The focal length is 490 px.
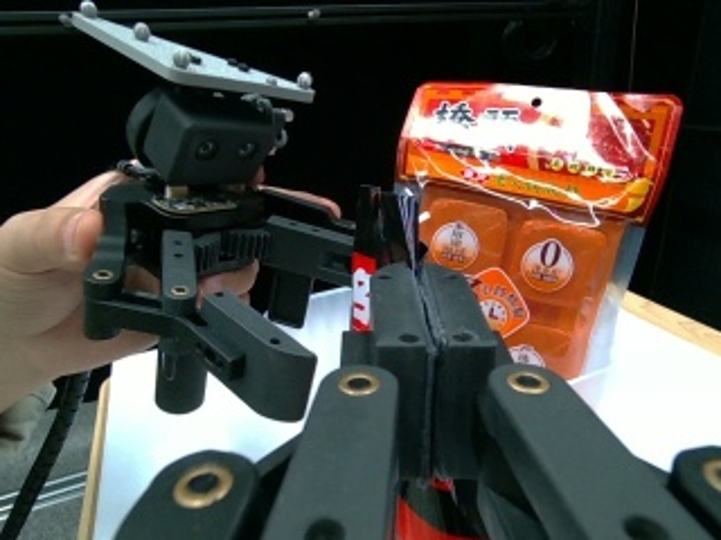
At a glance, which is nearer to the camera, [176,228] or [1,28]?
[176,228]

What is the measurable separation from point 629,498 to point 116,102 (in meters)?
1.14

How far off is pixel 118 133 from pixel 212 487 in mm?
1123

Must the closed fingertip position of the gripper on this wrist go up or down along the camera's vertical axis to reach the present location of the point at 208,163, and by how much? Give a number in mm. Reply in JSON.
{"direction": "up", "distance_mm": 52}

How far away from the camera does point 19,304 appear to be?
0.22 metres

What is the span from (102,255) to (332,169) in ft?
3.47

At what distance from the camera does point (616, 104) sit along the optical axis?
1.092 feet

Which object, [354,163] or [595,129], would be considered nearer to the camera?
[595,129]

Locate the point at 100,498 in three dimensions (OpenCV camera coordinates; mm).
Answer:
(-173, 153, 329)

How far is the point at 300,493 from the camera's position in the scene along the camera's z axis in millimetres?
50

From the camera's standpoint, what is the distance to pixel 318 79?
110.5 cm

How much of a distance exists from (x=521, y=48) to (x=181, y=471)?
1.42 meters

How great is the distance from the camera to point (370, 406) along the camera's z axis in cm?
6.4

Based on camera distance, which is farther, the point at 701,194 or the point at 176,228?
the point at 701,194

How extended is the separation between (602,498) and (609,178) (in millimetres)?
331

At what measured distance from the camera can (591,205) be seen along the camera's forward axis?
0.33 m

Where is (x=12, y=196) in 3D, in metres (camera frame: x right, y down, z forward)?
(-0.686, -0.145, 0.977)

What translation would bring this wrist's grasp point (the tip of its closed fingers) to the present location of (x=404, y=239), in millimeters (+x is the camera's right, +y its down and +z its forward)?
(0, -14, 16)

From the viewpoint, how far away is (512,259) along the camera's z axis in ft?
1.16

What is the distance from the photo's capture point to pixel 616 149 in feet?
1.09

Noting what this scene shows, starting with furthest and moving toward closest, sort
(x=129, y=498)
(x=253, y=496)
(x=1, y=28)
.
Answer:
(x=1, y=28) > (x=129, y=498) > (x=253, y=496)

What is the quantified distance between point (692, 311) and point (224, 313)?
1.74 meters

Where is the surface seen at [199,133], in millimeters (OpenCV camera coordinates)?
(-63, -54, 195)

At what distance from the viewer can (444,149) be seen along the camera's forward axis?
14.46 inches

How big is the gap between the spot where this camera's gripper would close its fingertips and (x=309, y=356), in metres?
0.04

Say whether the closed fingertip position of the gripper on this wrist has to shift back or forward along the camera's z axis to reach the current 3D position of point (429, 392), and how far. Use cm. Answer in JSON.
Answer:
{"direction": "back", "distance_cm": 3.2}

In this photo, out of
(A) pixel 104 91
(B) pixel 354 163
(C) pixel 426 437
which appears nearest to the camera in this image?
(C) pixel 426 437
